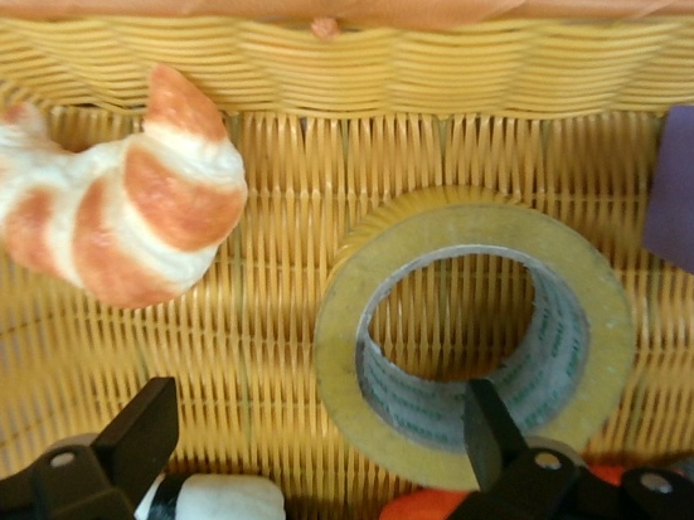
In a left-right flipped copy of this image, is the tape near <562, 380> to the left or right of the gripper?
left
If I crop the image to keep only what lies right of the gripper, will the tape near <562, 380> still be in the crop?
yes
